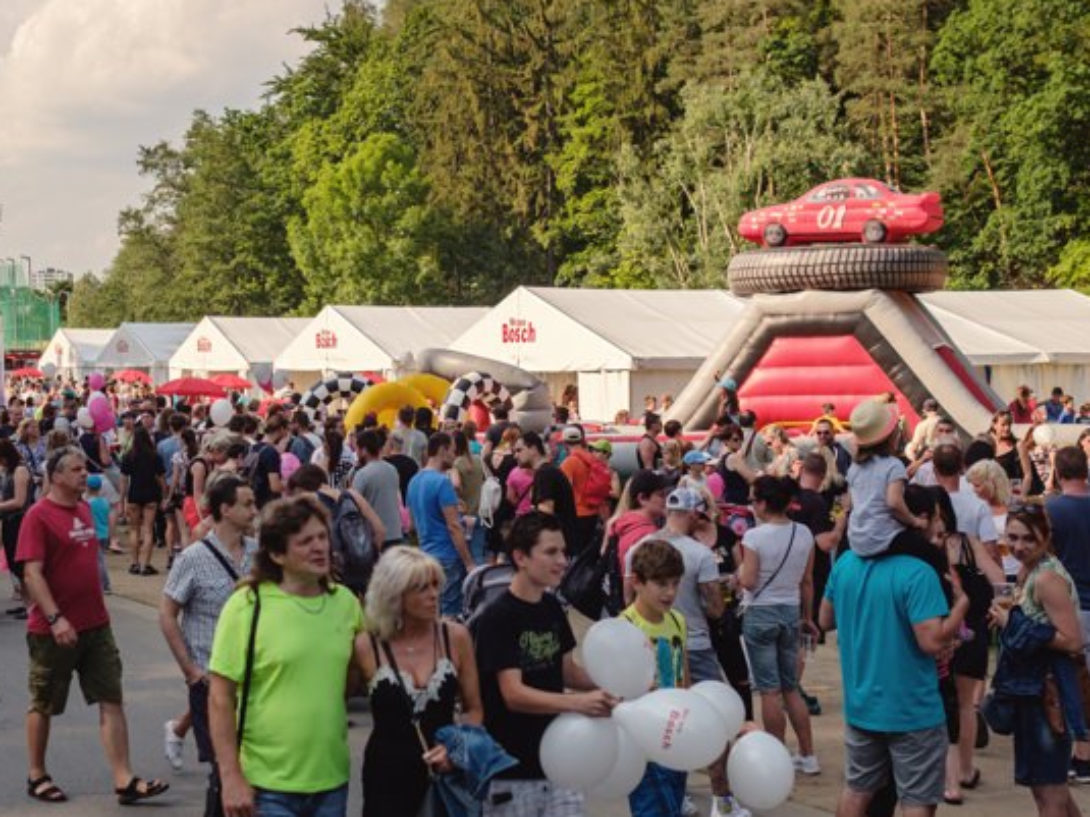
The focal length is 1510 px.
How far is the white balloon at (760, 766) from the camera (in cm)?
562.9
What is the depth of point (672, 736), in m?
5.19
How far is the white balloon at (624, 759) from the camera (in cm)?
512.1
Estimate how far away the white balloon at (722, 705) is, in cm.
548.4
